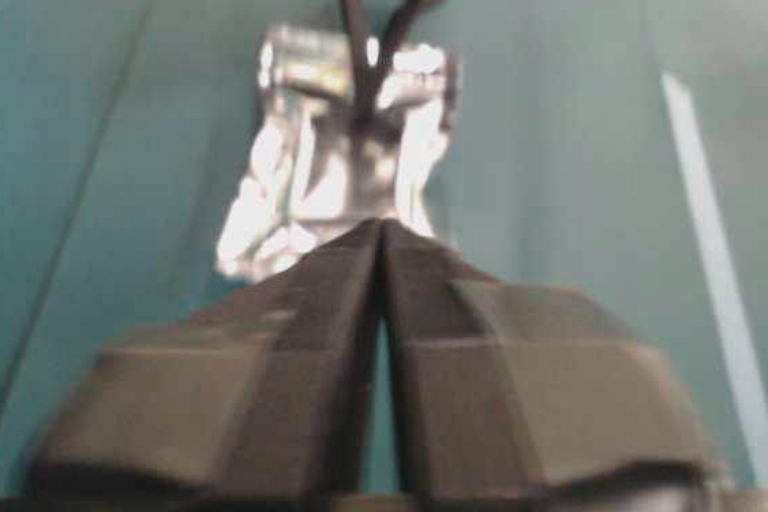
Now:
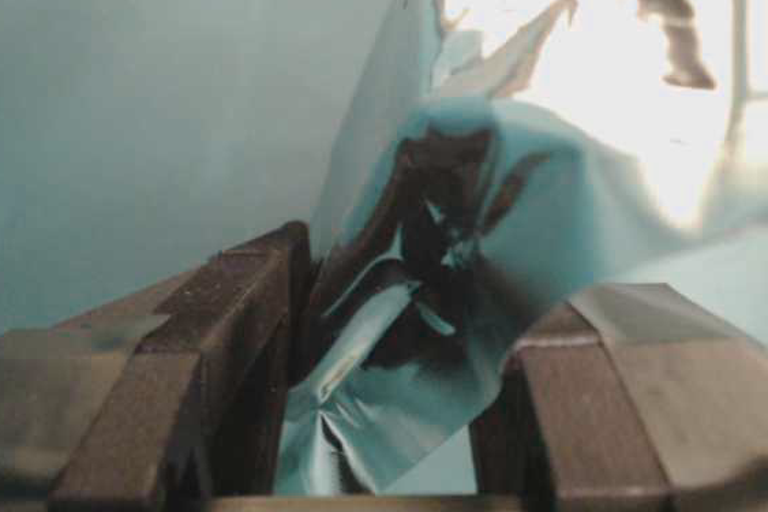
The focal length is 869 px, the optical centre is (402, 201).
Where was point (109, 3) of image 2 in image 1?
[192, 143]
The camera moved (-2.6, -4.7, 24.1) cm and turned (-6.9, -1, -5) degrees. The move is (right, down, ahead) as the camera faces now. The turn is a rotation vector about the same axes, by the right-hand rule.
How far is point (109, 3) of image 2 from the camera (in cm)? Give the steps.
Match in image 1: (192, 143)
Lens distortion: small
With the camera's turn undone = (192, 143) rotated by (6.9, 1, 5) degrees = (215, 19)
Shift in x = 215 - 109 = 106 px
Pixels from centre = 215 - 402 = -187 px
Depth = (focal length * move right - pixels from centre * move ahead) / shift = (869 * (-2.6) - (-187) * 24.1) / 106 = (-2259.4 - (-4506.7)) / 106 = 2247.3 / 106 = 21.2 cm
